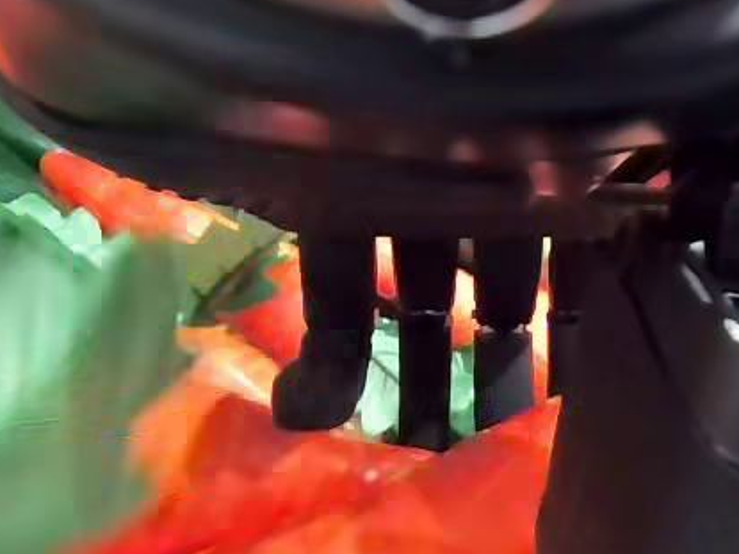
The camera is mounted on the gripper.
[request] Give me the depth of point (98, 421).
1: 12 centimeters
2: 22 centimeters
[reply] 1: 12 centimeters
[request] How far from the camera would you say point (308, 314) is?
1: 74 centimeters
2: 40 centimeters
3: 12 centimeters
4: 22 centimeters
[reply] 3: 12 centimeters
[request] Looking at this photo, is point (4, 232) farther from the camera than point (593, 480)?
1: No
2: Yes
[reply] 2: Yes
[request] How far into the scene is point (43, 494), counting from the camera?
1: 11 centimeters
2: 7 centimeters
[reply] 1: 11 centimeters
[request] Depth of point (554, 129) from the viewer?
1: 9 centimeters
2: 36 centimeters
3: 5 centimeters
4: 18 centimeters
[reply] 3: 5 centimeters
